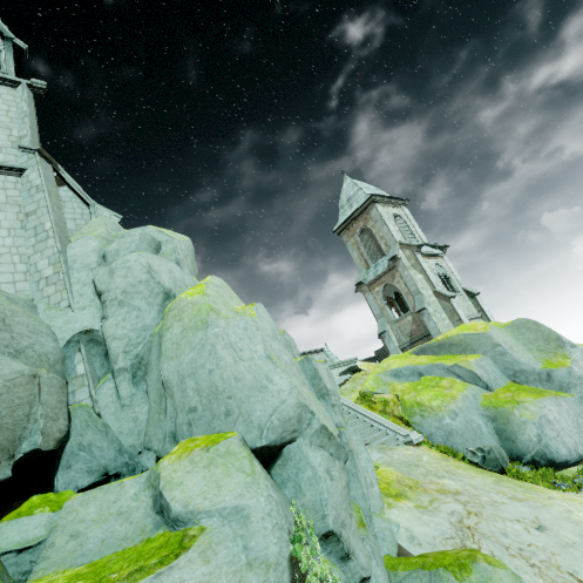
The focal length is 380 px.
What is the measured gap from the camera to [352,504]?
8.71m

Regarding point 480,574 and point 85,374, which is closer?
point 480,574

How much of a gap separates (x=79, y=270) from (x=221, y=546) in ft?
31.7

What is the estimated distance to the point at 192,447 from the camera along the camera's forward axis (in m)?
6.72

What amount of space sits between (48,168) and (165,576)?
14600 millimetres

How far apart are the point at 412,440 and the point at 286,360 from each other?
8996 mm

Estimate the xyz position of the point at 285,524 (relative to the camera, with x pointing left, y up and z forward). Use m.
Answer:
(0.11, -3.52, 5.94)

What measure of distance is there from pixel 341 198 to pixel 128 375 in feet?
104

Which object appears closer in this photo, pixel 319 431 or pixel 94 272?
pixel 319 431

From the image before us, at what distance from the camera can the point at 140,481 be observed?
6.35m

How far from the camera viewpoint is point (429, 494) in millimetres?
11509

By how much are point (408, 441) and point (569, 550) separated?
241 inches

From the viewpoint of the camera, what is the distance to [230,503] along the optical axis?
226 inches

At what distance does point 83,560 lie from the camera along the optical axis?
5719mm

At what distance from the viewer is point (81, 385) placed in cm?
1020

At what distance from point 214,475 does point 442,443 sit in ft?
46.2

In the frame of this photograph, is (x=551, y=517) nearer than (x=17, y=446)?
No

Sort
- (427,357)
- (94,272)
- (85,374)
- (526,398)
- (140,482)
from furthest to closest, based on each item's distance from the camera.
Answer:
(427,357) → (526,398) → (94,272) → (85,374) → (140,482)

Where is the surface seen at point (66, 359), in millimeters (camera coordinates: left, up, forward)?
(6393, -1913, 10327)

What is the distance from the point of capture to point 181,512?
221 inches

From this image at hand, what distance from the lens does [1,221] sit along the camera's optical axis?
12.0 meters

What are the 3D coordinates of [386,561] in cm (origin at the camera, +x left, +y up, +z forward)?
(-207, -597, 893)

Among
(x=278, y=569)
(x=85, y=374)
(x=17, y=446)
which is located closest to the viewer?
(x=278, y=569)
